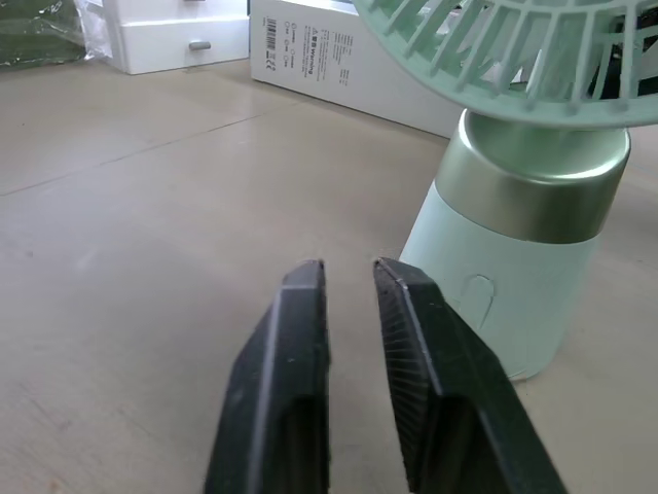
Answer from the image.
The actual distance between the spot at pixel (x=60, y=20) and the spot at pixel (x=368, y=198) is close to 365 mm.
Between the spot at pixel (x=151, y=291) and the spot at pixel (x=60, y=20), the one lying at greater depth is the spot at pixel (x=60, y=20).
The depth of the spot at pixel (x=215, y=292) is 183 mm.
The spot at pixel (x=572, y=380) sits 166 mm from the camera.
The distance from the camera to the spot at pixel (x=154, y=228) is 216 mm.
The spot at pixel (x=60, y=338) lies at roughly 154 mm from the camera.
